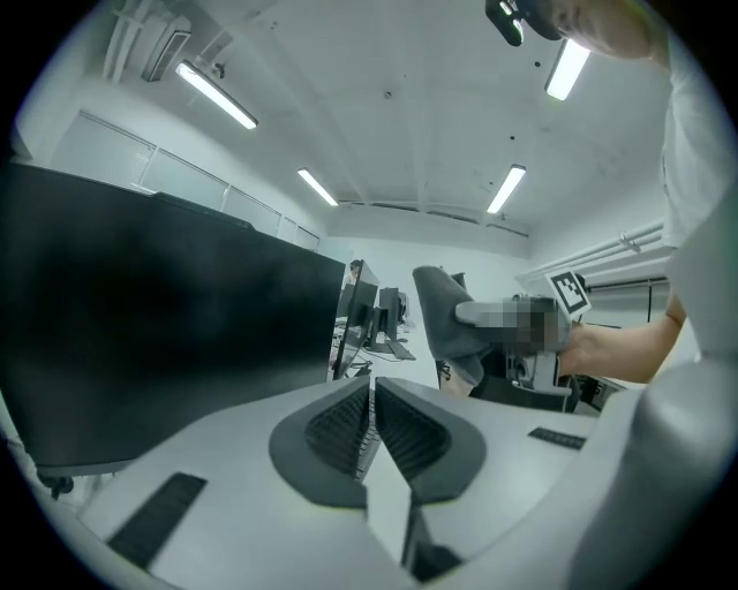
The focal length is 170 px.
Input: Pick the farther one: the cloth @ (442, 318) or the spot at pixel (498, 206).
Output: Of the cloth @ (442, 318) and the spot at pixel (498, 206), the one sitting further away is the spot at pixel (498, 206).
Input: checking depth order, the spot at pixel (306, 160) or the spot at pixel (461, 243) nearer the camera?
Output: Of the spot at pixel (306, 160) and the spot at pixel (461, 243), nearest the camera position is the spot at pixel (306, 160).
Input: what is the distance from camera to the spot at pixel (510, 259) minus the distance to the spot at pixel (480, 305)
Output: From the viewpoint, the spot at pixel (510, 259) is farther than the spot at pixel (480, 305) by approximately 10.9 feet.
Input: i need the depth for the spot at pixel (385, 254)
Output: Along the camera's viewing axis, the spot at pixel (385, 254) is 13.9 feet out.
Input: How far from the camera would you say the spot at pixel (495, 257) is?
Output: The spot at pixel (495, 257) is at a depth of 11.8 feet.
